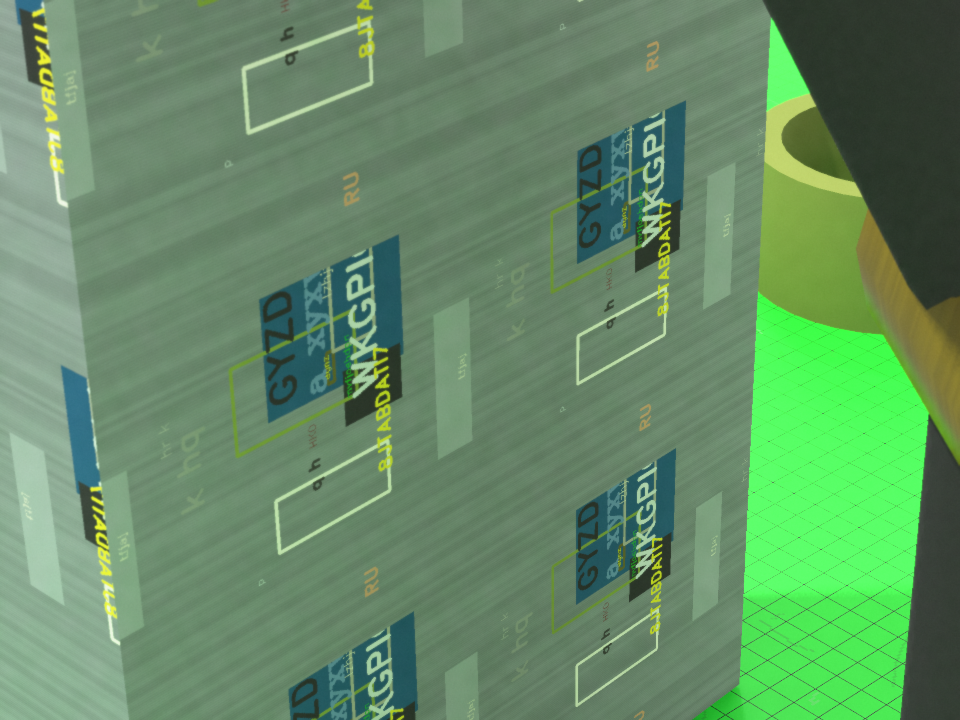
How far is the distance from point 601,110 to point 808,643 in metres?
0.19

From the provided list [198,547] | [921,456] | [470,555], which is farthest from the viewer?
[921,456]

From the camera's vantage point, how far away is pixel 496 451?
0.45 metres

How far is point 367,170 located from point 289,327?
0.03 metres

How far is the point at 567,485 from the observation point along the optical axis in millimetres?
475

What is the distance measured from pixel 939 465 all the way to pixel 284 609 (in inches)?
4.99

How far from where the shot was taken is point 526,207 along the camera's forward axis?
43.4 centimetres

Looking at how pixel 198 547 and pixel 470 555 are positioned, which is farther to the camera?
pixel 470 555

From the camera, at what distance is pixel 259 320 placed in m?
0.39

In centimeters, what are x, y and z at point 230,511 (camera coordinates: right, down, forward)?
(-4.5, 2.7, 39.9)

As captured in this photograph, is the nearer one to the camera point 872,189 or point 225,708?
point 872,189

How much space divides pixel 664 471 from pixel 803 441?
172mm

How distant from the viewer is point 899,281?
36.4 centimetres

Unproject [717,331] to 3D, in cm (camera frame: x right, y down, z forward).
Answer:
(5.3, -0.6, 49.9)

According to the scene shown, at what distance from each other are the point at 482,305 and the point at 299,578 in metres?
0.06

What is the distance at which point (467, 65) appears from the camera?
407 millimetres

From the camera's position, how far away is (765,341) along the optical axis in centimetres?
72.0

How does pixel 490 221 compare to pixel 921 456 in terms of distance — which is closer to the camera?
pixel 490 221

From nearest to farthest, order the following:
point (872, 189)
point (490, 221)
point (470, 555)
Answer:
1. point (872, 189)
2. point (490, 221)
3. point (470, 555)

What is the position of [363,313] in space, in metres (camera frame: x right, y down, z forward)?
(-0.021, -0.009, 0.408)

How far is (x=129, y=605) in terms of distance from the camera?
0.39 metres

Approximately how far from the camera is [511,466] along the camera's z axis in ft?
1.50
